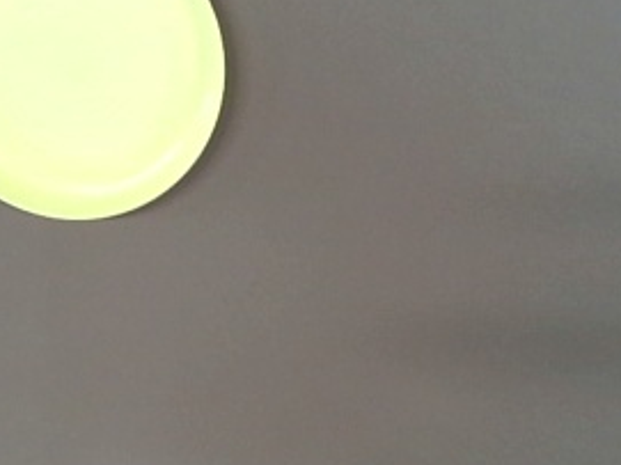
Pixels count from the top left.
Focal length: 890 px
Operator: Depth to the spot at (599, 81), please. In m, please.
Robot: 0.559 m
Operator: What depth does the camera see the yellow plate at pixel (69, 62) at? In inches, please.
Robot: 21.0 in
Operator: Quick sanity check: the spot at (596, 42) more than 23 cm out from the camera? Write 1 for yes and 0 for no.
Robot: 1
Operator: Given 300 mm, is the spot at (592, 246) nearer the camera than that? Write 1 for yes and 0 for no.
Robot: 0
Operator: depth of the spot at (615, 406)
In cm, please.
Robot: 62.6 cm
